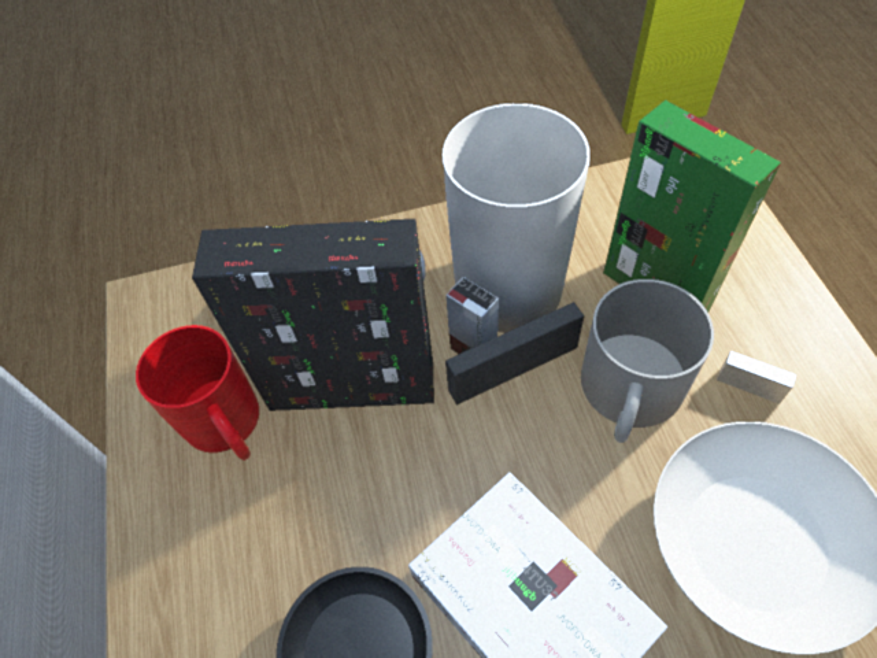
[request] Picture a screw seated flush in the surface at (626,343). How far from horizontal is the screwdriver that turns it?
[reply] roughly 89 degrees
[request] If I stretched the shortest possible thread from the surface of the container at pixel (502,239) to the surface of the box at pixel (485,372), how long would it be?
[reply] roughly 0.02 m
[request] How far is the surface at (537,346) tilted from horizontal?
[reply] roughly 90 degrees
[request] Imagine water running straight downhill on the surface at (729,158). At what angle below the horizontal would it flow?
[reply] roughly 0 degrees
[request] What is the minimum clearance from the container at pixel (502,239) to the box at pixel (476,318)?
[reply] roughly 0.01 m
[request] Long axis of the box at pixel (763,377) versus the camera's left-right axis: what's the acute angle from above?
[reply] roughly 27 degrees
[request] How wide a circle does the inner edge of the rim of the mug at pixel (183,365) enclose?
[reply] roughly 0.07 m
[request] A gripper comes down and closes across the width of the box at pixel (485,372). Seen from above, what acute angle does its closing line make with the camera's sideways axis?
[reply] roughly 69 degrees
